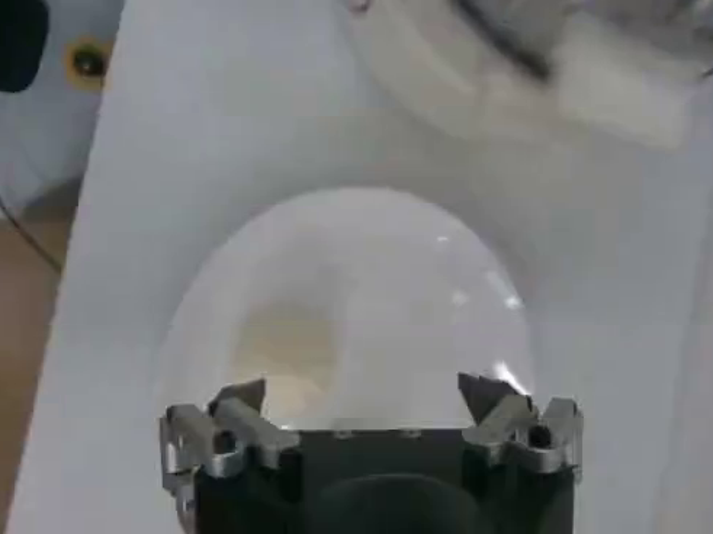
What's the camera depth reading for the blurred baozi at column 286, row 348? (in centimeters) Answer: 38.7
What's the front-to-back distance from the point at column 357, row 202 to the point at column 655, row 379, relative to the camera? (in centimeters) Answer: 10.8
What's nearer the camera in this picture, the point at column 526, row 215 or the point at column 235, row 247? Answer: point at column 235, row 247
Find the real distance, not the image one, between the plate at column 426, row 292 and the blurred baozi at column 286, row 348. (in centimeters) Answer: 13.1
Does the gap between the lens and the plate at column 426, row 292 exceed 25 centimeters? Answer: yes
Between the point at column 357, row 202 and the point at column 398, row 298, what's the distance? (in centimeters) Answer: 9.0
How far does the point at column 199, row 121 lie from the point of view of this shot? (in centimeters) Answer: 37.4
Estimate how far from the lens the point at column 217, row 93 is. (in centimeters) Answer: 37.8
